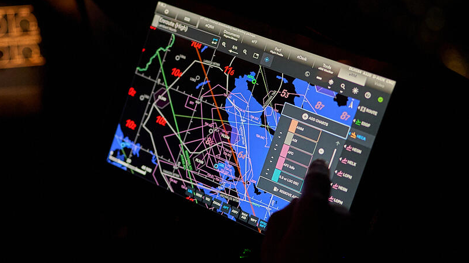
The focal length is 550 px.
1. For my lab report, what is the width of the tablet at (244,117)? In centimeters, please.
~23.4 cm
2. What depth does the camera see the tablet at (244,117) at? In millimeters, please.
~512 mm
